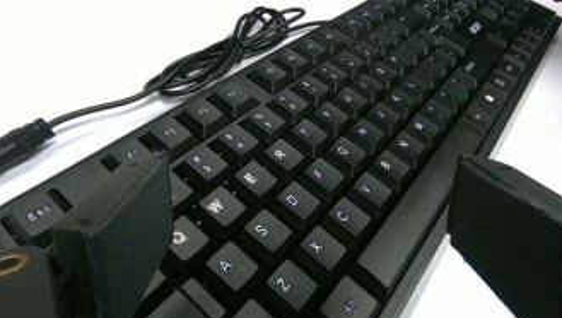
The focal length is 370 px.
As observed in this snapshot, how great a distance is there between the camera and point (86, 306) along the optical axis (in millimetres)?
62

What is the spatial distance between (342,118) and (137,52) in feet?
0.427

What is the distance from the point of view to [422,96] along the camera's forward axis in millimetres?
210

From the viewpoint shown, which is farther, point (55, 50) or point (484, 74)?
point (484, 74)

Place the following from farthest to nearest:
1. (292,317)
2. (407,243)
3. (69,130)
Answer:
(69,130), (407,243), (292,317)

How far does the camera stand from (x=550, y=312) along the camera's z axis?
0.221 ft

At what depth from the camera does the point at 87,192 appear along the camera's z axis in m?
0.136

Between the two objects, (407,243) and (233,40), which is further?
(233,40)

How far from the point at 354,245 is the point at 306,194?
0.088 ft

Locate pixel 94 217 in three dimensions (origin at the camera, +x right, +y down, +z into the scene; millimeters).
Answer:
(-31, 10, 62)

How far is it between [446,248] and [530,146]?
4.29 inches

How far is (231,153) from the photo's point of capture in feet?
0.514

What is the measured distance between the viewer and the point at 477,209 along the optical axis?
0.279 feet

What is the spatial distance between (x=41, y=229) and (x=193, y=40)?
0.155m

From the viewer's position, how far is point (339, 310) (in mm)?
122

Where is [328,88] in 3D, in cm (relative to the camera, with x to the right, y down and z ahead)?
(2.5, -3.8, 19.5)

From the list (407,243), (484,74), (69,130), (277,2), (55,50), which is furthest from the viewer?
(277,2)

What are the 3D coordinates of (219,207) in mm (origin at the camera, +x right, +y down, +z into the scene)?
(-23, 18, 138)

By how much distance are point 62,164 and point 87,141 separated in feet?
0.053

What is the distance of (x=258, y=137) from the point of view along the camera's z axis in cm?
16.8

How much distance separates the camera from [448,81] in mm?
223

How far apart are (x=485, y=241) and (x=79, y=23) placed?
0.815 feet
